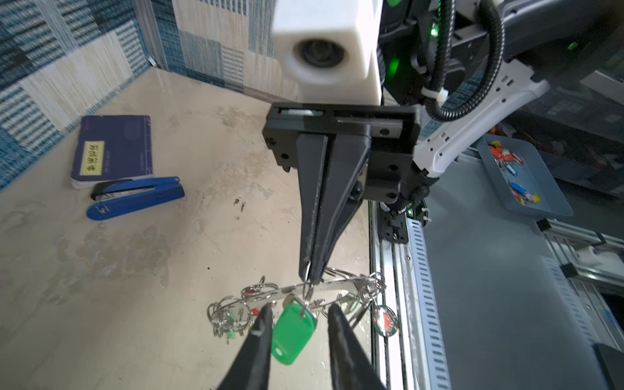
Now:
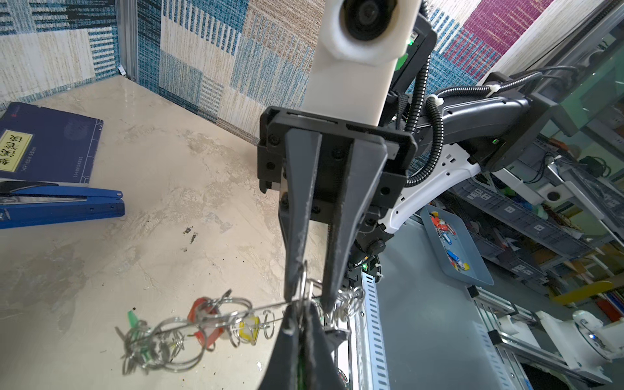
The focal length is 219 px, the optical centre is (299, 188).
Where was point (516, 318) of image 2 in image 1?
[602, 248]
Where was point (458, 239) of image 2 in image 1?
[527, 168]
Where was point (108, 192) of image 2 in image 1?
[168, 179]
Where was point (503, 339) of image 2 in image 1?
[580, 272]
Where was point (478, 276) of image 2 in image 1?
[552, 208]
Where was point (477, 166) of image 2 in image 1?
[544, 83]
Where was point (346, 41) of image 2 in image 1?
moved
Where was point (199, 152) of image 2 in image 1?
[233, 127]
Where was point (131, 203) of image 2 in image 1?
[188, 185]
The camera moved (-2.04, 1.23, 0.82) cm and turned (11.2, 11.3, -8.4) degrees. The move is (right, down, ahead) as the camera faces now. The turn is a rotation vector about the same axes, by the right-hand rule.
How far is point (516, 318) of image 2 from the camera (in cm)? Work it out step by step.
In image 1: (602, 248)
Lens distortion: small, but non-square pixels can throw off triangulation
Estimated depth ≈ 70.5 cm
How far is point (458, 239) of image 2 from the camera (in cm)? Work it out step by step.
In image 1: (527, 168)
Lens distortion: small
With the camera's turn undone = (527, 168) rotated by (-11.2, -11.3, 8.4) degrees = (451, 237)
Parallax in x = 451 - 458 = -7 px, too small to triangulate
Estimated depth ≈ 84.4 cm
